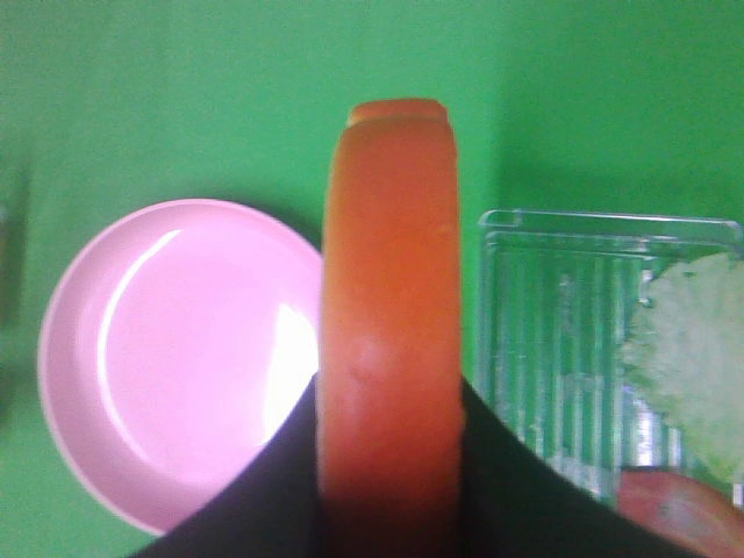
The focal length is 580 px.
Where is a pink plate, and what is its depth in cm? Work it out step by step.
Position in the image: (179, 342)
Opposite edges: (73, 472), (275, 219)
Size in pixels = √((275 - 73)² + (472 - 219)²) = 324 px
Physical size ≈ 19.5 cm
Depth = focal length × physical size / size in pixels = 580 × 19.5 / 324 = 34.9 cm
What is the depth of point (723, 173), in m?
0.355
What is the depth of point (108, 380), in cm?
38.4
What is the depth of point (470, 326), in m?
0.368
